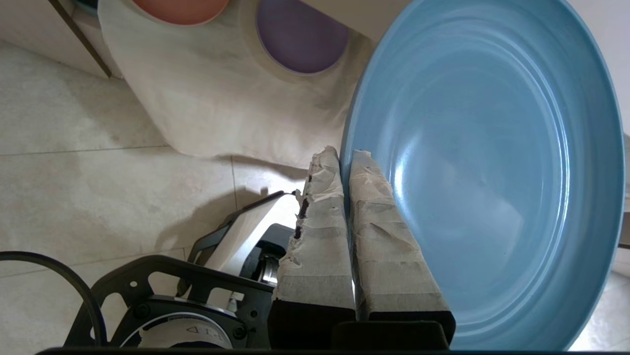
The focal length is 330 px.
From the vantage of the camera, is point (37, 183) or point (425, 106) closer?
point (425, 106)

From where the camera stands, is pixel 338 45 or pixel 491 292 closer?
pixel 491 292

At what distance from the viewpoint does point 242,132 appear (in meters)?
0.767

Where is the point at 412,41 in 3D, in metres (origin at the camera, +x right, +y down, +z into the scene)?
(0.049, -0.069, 0.165)

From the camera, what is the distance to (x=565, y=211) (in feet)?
0.671

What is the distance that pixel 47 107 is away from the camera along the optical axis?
926 mm

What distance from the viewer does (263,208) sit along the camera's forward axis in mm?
913

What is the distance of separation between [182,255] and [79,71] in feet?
2.061

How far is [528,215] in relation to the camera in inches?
7.94

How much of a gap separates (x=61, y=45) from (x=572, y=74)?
3.031ft

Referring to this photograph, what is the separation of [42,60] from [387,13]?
103.8 cm

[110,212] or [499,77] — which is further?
[110,212]

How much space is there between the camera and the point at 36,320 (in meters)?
0.931

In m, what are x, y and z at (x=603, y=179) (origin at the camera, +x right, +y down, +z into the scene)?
(0.176, 0.001, 0.197)

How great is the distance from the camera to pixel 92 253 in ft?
3.199

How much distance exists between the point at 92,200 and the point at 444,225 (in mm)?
1082

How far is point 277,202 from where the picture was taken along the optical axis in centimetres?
92.4

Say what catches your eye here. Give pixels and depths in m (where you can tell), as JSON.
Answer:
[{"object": "round pink plate", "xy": [182, 3]}, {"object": "round purple plate", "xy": [300, 38], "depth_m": 0.714}]
